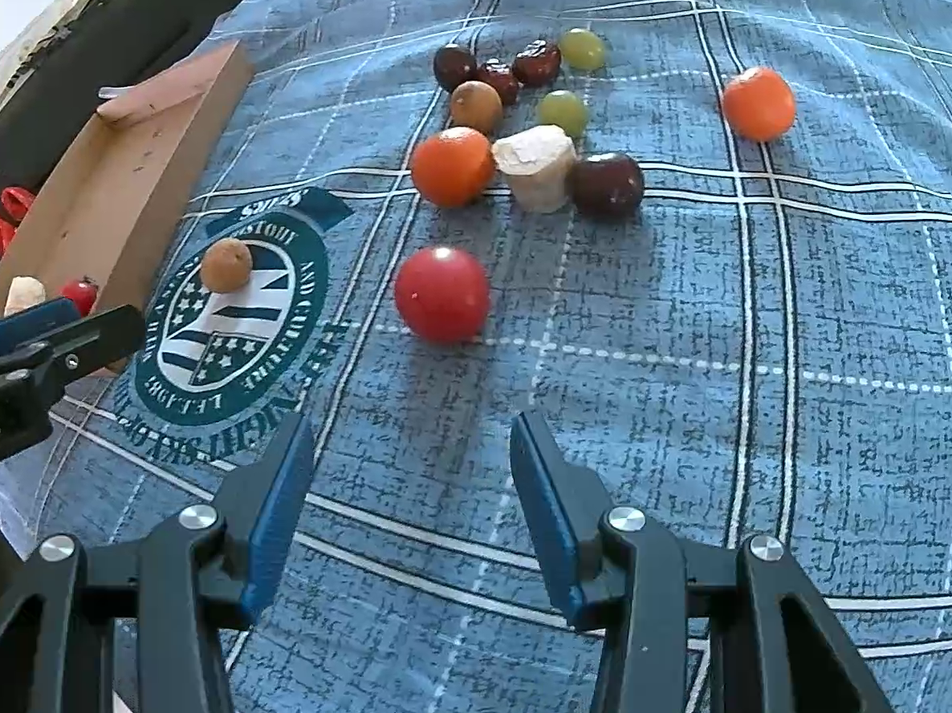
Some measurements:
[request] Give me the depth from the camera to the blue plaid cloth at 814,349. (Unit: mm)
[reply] 119 mm.
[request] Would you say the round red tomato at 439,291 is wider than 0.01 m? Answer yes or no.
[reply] yes
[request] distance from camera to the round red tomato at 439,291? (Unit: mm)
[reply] 159 mm from the camera.
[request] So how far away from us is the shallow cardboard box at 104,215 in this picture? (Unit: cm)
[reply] It's 34.7 cm away.
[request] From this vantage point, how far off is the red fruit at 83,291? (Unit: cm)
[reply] The camera is 26.0 cm from the red fruit at 83,291.
